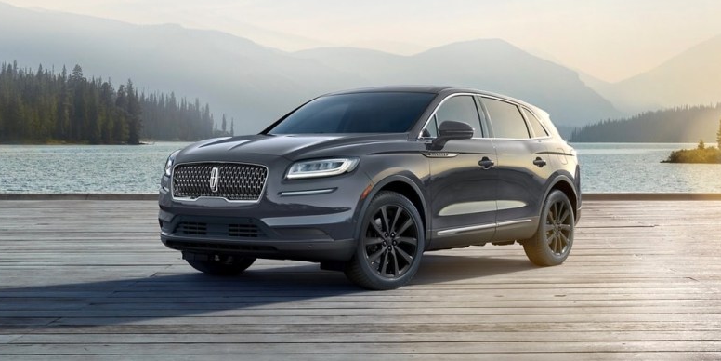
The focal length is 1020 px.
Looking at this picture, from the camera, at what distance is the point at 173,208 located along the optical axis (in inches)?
315

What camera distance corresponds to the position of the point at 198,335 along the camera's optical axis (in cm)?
579

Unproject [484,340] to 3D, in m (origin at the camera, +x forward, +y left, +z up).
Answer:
(5.58, -0.68, -0.87)

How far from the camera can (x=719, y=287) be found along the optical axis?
7824mm

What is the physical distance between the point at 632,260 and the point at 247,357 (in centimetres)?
552

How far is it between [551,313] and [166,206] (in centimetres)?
323

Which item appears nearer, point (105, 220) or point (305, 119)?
point (305, 119)

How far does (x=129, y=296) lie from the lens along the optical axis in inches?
292

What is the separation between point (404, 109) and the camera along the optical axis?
8.51m

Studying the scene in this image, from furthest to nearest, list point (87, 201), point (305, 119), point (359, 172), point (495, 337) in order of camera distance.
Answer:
point (87, 201) → point (305, 119) → point (359, 172) → point (495, 337)

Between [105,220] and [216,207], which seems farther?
[105,220]

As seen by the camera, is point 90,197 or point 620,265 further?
point 90,197

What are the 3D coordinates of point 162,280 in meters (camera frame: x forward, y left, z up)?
(8.40, 1.62, -0.81)

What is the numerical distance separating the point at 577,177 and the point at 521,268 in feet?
4.93

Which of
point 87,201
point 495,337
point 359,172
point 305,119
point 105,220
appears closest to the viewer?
point 495,337

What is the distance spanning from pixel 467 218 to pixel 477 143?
0.65 m

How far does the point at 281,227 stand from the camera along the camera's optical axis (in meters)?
7.45

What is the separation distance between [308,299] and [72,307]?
1.59m

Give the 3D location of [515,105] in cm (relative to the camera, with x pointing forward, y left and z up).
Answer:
(961, -146, 70)

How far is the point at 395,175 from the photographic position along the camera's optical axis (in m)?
7.81

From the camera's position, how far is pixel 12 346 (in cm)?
549

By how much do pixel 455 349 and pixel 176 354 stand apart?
144 centimetres

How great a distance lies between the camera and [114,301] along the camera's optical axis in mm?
7150
